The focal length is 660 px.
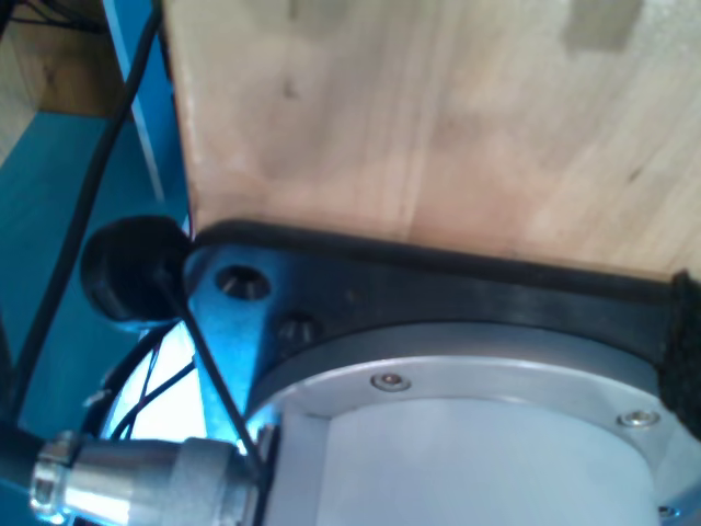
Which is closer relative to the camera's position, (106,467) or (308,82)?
(308,82)

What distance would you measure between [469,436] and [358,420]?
2.4cm

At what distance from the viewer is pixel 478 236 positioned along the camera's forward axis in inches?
4.74

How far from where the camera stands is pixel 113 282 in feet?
0.435

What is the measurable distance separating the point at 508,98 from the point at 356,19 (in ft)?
0.082

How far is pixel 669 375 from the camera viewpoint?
0.130 metres

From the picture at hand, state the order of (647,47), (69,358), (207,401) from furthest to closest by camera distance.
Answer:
1. (69,358)
2. (207,401)
3. (647,47)

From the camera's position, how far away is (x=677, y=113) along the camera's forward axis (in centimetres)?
9.7

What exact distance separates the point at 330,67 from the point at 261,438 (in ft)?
0.297

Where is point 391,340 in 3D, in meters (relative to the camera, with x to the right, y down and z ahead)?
(0.009, 0.015, 0.133)

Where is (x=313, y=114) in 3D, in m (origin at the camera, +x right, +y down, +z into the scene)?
(-0.005, -0.024, 0.104)

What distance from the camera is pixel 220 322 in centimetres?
14.4

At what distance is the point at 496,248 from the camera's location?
0.122 meters

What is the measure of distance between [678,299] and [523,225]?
3.4 cm

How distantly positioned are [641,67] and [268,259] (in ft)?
0.225

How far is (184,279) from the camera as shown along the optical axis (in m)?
0.134

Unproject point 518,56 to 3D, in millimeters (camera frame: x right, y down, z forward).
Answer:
(24, -29, 93)

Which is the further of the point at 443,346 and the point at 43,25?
the point at 43,25

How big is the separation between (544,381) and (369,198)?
0.050 meters

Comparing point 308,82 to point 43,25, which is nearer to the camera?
point 308,82

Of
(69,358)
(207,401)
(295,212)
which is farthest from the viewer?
(69,358)

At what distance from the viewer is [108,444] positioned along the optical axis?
152 mm

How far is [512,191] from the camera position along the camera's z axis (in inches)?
4.38
